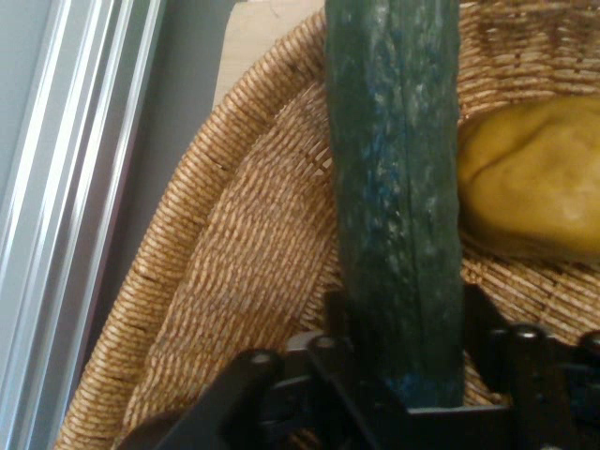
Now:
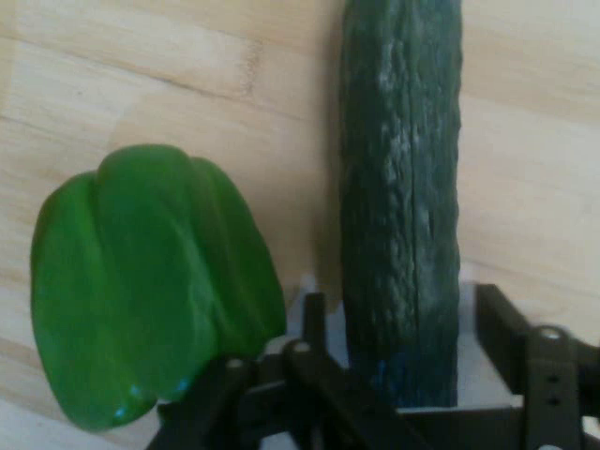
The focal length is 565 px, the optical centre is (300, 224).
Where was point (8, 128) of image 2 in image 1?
out of view
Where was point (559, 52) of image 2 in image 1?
out of view
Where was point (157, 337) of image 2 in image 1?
out of view
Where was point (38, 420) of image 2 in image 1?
out of view
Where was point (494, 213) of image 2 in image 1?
out of view
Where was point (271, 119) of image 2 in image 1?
out of view
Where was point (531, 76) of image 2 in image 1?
out of view
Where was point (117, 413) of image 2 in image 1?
out of view
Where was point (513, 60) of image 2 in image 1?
out of view
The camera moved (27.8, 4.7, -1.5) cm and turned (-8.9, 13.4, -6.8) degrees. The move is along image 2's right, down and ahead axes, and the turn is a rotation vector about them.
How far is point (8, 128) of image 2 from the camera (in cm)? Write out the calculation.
Match in image 1: out of view, so can't triangulate
Estimated depth ≈ 22.7 cm
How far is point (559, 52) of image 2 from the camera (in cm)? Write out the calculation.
Match in image 1: out of view, so can't triangulate
Estimated depth ≈ 19.4 cm
